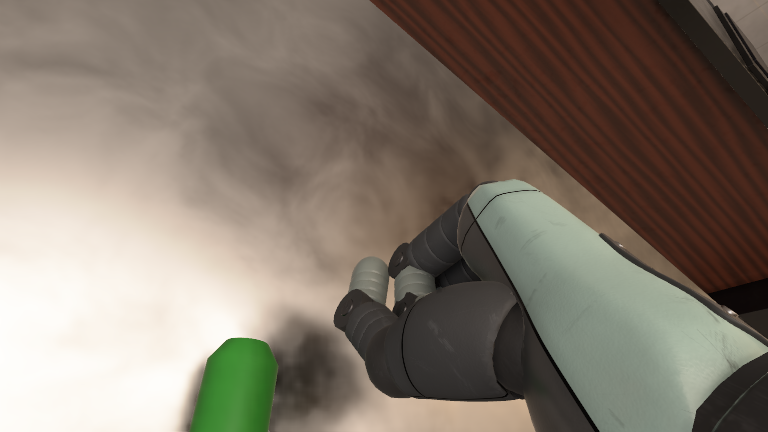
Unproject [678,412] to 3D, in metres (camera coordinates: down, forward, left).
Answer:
(0.029, 0.061, -0.043)

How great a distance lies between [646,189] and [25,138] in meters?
1.853

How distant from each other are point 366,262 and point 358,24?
0.819ft

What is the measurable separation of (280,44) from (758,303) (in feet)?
7.381

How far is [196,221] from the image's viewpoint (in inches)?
7.75

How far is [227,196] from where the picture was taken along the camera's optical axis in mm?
212

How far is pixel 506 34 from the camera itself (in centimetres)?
132.8

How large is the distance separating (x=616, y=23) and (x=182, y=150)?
1.390 metres

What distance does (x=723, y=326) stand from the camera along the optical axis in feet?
0.231

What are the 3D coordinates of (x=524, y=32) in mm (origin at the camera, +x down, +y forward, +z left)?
(-579, 1309, -443)

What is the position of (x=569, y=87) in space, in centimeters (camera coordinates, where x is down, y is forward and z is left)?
(-43.3, 139.8, -62.5)

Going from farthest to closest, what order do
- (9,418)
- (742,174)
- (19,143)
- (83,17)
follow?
(742,174)
(83,17)
(19,143)
(9,418)

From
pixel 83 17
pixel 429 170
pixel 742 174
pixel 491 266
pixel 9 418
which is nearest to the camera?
pixel 491 266

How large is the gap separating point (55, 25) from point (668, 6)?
1394 millimetres

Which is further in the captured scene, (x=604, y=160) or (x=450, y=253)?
(x=604, y=160)

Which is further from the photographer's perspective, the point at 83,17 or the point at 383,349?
the point at 83,17

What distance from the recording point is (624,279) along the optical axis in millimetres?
82

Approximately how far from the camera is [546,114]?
149.2cm

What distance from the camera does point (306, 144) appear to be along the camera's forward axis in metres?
0.257

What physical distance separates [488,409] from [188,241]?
0.632ft

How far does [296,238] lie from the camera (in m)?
0.224

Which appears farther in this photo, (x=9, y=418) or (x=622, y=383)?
(x=9, y=418)

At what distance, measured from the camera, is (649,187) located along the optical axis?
1599 millimetres
